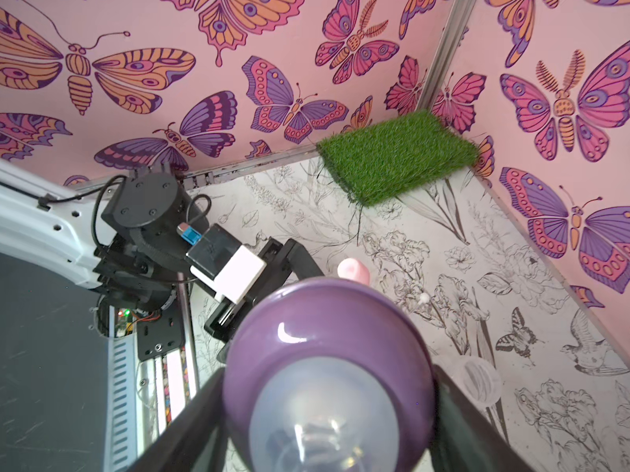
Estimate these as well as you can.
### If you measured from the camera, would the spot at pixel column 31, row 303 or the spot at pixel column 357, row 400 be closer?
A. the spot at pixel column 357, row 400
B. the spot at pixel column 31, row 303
A. the spot at pixel column 357, row 400

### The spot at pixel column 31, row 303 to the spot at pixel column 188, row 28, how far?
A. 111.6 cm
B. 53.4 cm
B. 53.4 cm

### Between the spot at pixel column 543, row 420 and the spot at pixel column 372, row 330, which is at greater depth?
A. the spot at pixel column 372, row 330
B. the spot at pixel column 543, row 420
B. the spot at pixel column 543, row 420

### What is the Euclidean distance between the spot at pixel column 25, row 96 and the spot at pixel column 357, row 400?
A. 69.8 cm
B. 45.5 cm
A. 69.8 cm

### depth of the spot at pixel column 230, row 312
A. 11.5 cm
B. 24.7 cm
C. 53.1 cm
B. 24.7 cm

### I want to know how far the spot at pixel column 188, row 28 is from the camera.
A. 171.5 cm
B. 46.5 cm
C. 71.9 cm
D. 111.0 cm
B. 46.5 cm

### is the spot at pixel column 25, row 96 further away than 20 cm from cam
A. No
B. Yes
B. Yes

